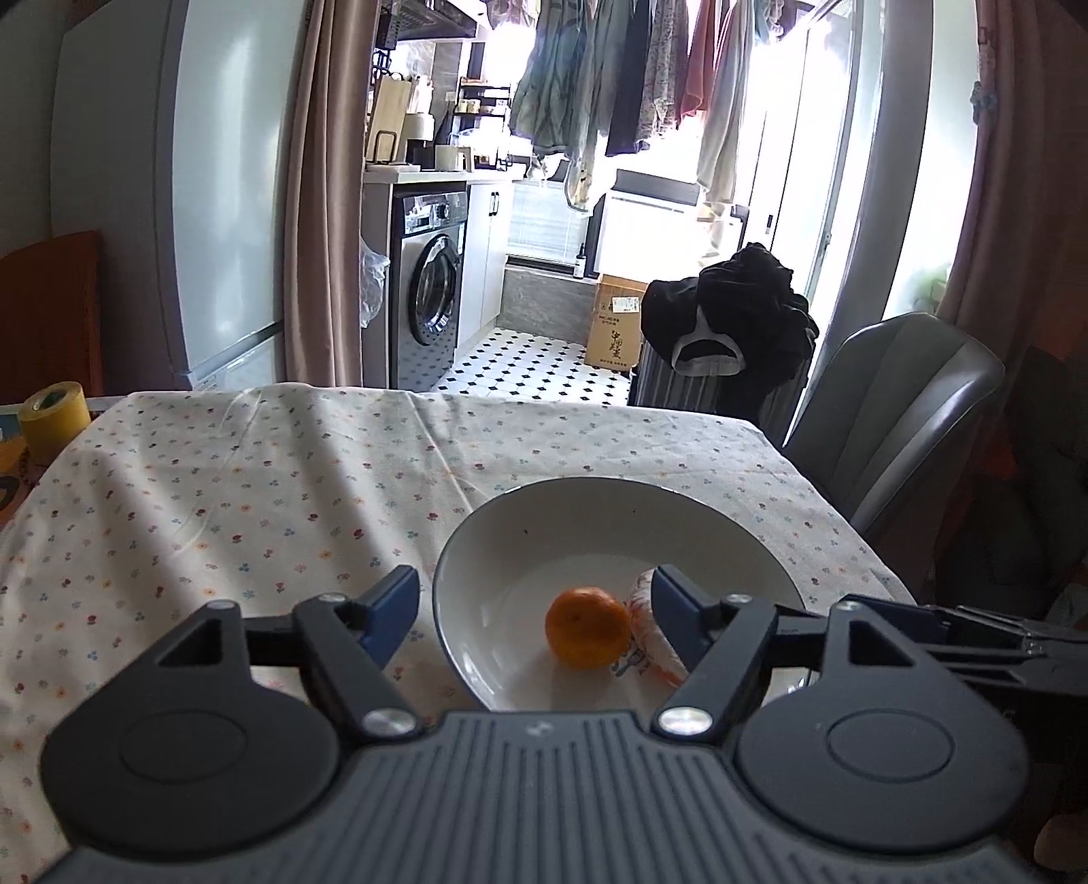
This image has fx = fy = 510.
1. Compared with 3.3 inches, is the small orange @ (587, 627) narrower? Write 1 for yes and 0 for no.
1
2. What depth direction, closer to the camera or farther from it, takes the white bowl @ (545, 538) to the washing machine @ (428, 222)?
farther
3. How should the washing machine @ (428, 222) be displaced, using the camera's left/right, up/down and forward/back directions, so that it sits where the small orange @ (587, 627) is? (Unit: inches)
15.5 inches to the right, then 34.6 inches down, then 53.6 inches back
